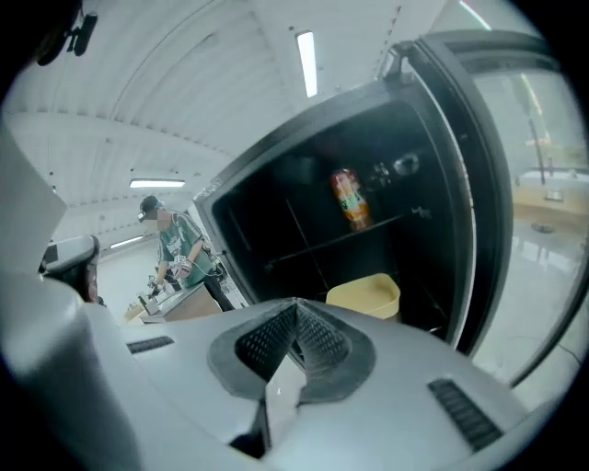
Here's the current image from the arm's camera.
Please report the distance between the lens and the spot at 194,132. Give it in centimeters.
170.9 centimeters
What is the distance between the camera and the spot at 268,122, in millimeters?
2432 millimeters
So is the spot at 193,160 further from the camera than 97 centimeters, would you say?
yep
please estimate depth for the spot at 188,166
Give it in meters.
2.404 meters
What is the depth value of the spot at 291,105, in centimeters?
208.6 centimeters
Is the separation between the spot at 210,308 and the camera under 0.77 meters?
nope
